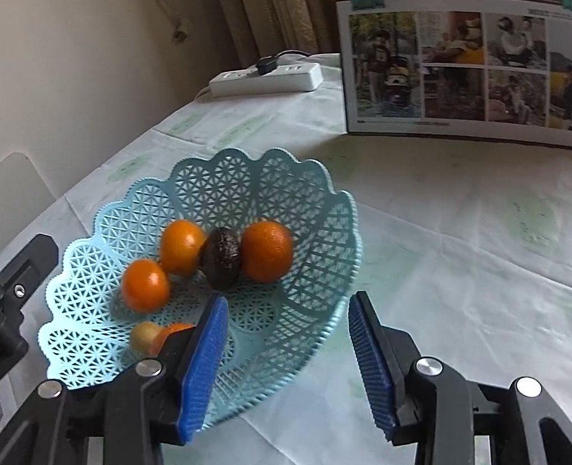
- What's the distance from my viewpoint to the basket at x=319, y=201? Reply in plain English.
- Relative to the camera, the basket at x=319, y=201 sits at a depth of 22.2 centimeters.
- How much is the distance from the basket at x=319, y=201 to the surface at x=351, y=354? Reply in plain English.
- Measured in 3D, the distance from the basket at x=319, y=201 to the surface at x=351, y=354 is 9.7 centimeters.
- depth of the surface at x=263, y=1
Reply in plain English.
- The distance between the camera and the surface at x=263, y=1 comes out to 68.7 centimeters.
